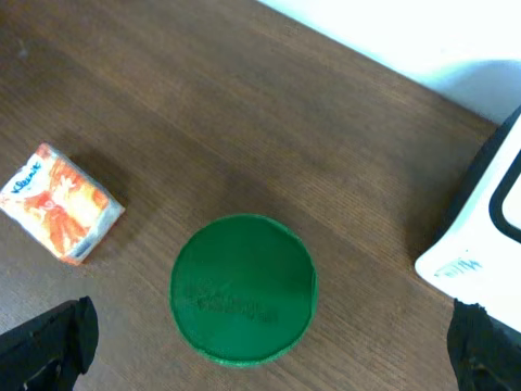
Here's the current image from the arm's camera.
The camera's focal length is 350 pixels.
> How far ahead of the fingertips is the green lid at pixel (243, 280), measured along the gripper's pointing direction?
5.4 centimeters or so.
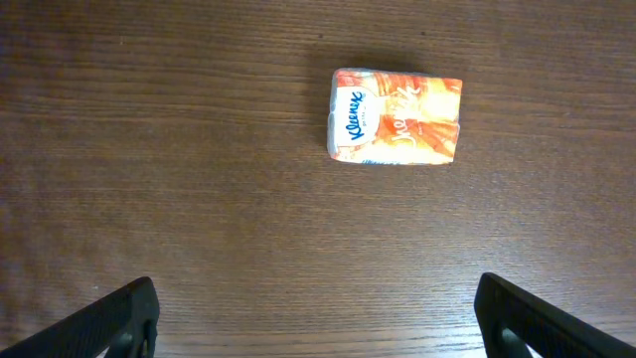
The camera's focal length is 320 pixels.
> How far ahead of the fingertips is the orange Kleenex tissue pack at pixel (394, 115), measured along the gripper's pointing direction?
11.4 centimeters or so.
